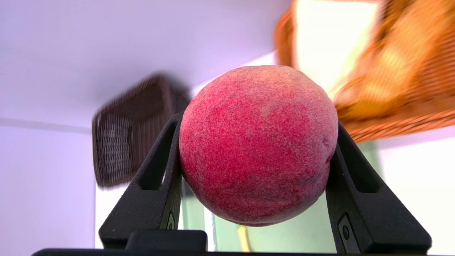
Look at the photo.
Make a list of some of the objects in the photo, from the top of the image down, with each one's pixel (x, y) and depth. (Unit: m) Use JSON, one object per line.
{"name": "orange wicker basket", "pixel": [403, 83], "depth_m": 0.229}
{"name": "dark brown basket", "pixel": [125, 129], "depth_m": 0.636}

